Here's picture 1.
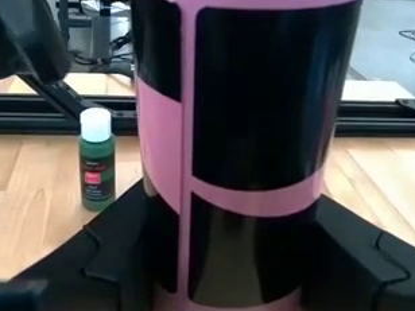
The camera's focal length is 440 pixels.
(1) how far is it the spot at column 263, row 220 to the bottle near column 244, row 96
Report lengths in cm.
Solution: Roughly 2.3 centimeters.
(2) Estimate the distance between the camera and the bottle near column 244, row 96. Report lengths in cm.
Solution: Roughly 6.3 centimeters.
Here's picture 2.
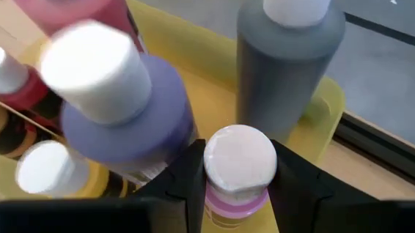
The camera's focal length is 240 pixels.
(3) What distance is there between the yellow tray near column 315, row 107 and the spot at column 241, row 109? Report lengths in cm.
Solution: Roughly 7.0 centimeters.
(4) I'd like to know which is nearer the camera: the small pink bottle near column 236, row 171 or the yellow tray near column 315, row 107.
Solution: The small pink bottle.
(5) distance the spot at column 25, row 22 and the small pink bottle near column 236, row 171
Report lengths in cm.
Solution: Roughly 39.0 centimeters.
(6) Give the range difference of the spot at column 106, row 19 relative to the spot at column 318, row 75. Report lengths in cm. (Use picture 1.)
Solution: Roughly 279.3 centimeters.
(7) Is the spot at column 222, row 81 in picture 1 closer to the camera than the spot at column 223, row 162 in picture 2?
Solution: Yep.
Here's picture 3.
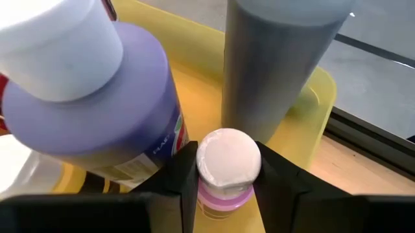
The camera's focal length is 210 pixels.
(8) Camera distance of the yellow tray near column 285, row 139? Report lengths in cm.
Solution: Roughly 19.0 centimeters.
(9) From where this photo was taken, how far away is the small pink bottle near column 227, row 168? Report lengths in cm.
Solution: Roughly 8.3 centimeters.
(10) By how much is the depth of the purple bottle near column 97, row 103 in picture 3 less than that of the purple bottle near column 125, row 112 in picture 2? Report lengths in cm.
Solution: 2.4 centimeters.
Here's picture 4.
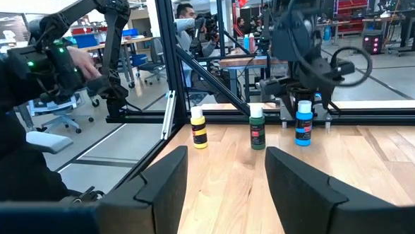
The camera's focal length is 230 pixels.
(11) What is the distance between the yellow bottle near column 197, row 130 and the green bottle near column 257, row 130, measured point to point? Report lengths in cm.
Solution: Roughly 13.7 centimeters.
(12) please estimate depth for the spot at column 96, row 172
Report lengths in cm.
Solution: Roughly 203.1 centimeters.
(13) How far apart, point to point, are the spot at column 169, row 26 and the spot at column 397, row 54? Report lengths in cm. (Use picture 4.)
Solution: Roughly 651.3 centimeters.
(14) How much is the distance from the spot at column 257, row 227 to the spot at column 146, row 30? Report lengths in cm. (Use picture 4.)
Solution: Roughly 505.2 centimeters.
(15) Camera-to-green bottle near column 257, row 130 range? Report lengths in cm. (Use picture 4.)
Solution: Roughly 50.8 centimeters.
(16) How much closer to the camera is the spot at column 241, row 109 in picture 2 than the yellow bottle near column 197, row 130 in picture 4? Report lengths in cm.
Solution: 37.5 centimeters.
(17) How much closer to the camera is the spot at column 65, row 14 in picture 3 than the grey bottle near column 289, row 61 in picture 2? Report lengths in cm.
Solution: 6.0 centimeters.
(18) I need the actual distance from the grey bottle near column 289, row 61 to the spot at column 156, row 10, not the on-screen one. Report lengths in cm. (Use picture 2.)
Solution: Roughly 16.6 centimeters.
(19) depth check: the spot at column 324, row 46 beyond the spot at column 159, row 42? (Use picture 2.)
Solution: Nope.
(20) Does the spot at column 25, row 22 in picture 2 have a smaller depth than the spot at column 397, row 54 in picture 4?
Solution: Yep.
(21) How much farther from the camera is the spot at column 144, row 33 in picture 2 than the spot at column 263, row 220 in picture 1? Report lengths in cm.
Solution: 18.4 centimeters.
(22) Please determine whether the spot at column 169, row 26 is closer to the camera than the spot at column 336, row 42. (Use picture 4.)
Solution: Yep.
